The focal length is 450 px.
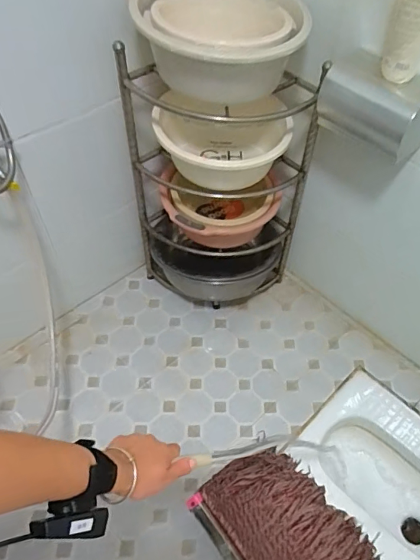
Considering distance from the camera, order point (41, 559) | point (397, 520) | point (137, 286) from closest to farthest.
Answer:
point (41, 559), point (397, 520), point (137, 286)

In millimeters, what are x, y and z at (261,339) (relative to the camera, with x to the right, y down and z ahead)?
(164, 189, 1381)

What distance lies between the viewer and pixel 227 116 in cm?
96.7

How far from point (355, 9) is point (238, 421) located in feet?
3.242

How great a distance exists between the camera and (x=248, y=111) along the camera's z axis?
976 millimetres

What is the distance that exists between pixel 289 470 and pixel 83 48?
114.6 cm

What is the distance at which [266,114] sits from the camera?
97.8cm

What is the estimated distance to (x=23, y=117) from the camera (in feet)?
4.350

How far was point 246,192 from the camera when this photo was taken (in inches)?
44.72

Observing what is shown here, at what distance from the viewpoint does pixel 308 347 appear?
1.367 metres

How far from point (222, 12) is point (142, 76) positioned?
8.59 inches

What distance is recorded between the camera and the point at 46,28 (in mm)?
1108

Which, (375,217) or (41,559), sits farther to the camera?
(375,217)

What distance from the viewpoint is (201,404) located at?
1.245m

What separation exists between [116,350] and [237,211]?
549 mm

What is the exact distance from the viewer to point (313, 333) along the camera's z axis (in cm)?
139.4

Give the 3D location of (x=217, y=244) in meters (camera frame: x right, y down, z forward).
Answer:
(0.025, -0.094, 1.286)

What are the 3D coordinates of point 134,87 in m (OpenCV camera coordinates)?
(-0.154, -0.399, 1.018)

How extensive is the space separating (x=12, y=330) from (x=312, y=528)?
0.959 metres

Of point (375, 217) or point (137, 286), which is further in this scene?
point (137, 286)

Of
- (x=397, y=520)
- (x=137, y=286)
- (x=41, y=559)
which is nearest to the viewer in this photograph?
(x=41, y=559)

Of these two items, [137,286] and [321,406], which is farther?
[137,286]

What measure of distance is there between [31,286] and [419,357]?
1.146m
